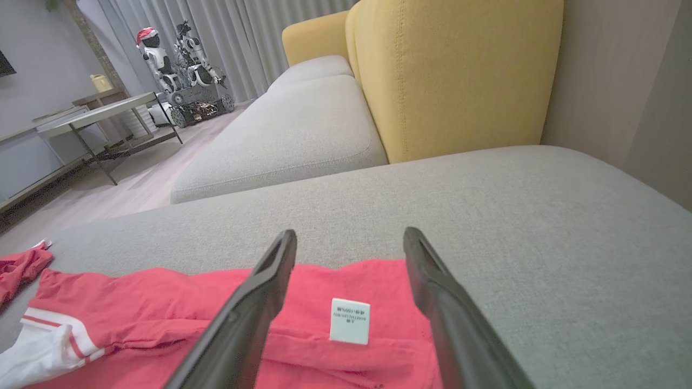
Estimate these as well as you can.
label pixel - (348, 321)
